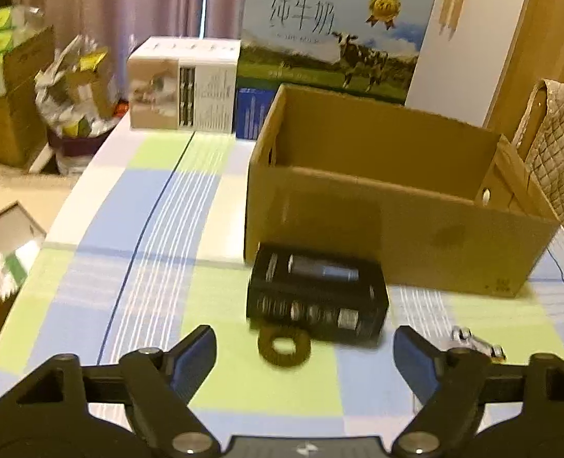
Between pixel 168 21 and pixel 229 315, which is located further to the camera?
pixel 168 21

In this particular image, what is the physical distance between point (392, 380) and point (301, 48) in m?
0.46

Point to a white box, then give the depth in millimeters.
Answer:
[183,84], 577 millimeters

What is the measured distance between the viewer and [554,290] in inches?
17.38

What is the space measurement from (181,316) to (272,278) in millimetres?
101

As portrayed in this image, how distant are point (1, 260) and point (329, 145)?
70.6 centimetres

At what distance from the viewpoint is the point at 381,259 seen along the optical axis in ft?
1.31

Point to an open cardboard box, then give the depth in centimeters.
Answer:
[385, 221], 36.5 centimeters

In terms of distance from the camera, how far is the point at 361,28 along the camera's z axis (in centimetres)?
50.7

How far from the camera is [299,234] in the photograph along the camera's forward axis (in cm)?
39.2

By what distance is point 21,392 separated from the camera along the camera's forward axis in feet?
0.23

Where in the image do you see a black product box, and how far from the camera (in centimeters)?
[317, 296], 33.5 centimeters

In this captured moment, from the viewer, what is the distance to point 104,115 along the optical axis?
108.0 centimetres

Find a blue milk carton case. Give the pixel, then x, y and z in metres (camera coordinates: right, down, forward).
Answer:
(335,45), at (0.077, -0.274, 0.528)

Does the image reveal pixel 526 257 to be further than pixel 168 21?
No

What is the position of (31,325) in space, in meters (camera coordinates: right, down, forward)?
(-0.257, 0.095, 0.325)

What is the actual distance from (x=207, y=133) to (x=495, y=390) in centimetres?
62.2

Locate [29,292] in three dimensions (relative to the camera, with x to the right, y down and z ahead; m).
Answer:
(-0.277, 0.067, 0.355)

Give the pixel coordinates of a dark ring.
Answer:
[284, 351]

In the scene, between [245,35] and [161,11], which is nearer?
[245,35]

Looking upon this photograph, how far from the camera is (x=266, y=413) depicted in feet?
0.97

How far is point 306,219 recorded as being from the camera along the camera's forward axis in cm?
37.7
